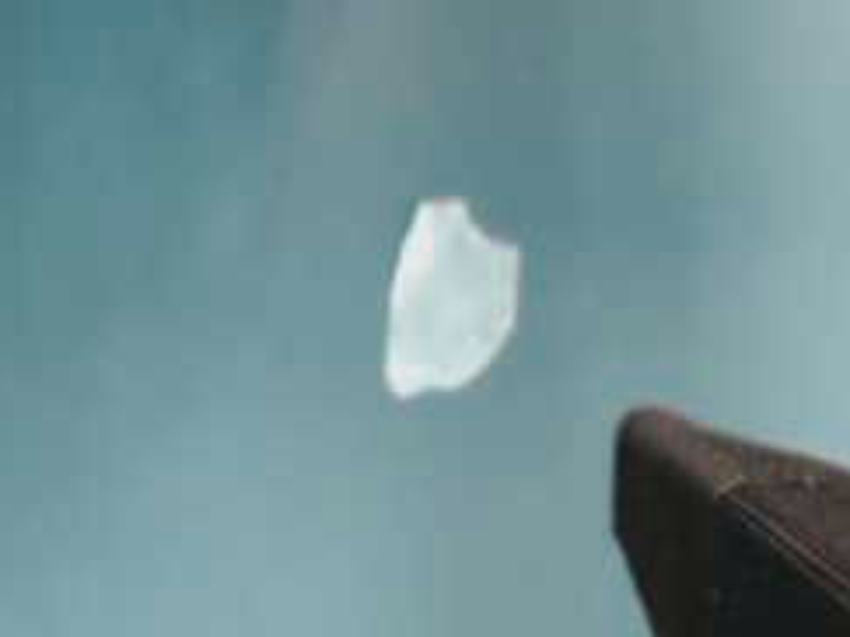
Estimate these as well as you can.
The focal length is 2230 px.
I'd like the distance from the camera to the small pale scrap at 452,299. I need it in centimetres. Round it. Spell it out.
twenty-one centimetres
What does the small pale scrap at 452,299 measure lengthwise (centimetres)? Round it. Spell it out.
two centimetres
